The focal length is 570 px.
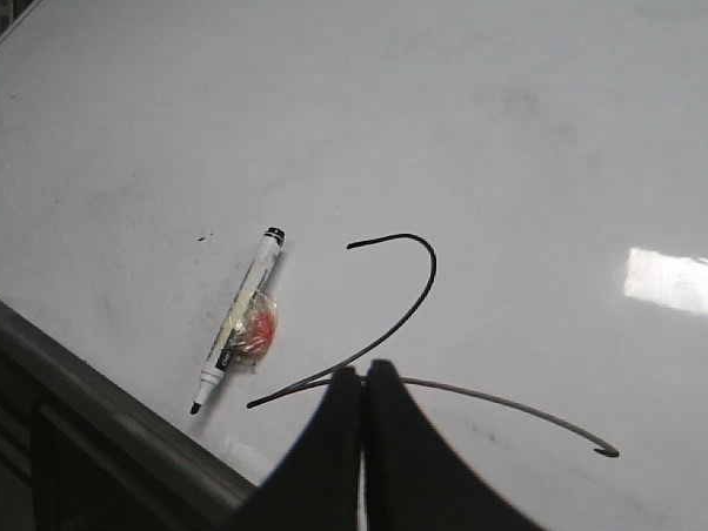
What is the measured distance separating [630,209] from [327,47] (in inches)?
12.46

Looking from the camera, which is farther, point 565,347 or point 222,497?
point 222,497

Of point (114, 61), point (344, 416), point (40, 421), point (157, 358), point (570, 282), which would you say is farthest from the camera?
point (114, 61)

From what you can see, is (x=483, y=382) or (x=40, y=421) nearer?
(x=483, y=382)

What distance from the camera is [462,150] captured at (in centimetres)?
41.0

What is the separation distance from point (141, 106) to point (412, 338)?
1.364ft

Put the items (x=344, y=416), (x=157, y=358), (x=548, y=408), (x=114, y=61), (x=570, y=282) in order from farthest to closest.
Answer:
(x=114, y=61), (x=157, y=358), (x=570, y=282), (x=548, y=408), (x=344, y=416)

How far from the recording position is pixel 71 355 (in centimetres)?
46.8

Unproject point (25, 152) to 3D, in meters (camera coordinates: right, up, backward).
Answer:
(-0.367, 0.127, -0.653)

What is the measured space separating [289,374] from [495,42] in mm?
297

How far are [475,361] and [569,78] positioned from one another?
0.706 ft

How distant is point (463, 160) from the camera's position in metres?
0.406

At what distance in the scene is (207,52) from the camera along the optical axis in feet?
1.986

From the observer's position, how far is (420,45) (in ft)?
1.578

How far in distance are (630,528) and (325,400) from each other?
0.784 feet

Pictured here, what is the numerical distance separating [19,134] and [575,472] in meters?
0.681

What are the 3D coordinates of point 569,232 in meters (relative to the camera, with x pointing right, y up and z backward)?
(0.131, 0.020, -0.349)

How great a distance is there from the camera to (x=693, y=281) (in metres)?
0.308

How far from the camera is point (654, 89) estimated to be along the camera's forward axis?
369mm

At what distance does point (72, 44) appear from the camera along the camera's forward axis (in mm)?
741

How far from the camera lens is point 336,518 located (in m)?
0.066

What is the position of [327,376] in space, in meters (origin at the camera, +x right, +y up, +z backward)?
(-0.017, -0.071, -0.371)

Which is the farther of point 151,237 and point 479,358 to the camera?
point 151,237
